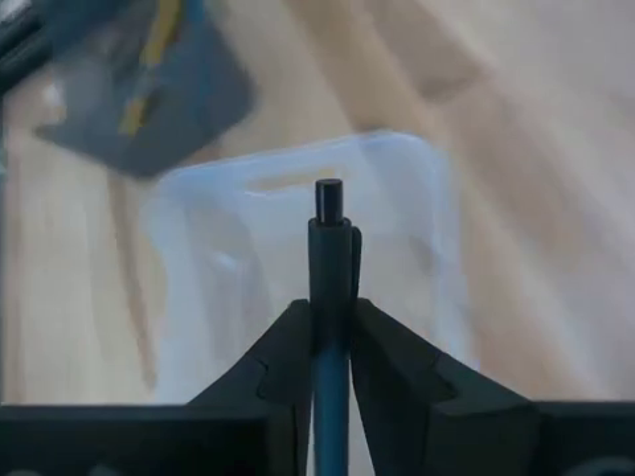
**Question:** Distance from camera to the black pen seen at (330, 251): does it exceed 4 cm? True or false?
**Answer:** true

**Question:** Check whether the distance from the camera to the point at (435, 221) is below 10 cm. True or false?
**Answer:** false

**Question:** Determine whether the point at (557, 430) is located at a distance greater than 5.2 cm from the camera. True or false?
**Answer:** false

